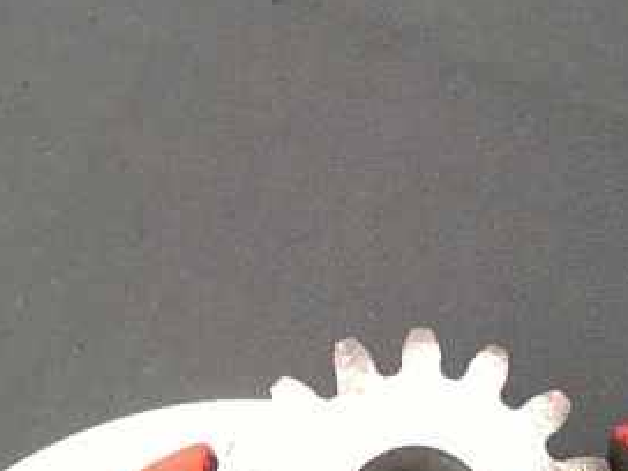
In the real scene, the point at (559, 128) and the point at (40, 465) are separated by ten centimetres, point to point.
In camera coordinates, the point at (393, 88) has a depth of sixteen centimetres.
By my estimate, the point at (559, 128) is sixteen centimetres from the camera.
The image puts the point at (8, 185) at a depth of sixteen centimetres.
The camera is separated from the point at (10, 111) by sixteen centimetres.
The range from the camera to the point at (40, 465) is fourteen centimetres.
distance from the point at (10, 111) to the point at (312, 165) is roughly six centimetres
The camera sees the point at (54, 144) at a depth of sixteen centimetres.
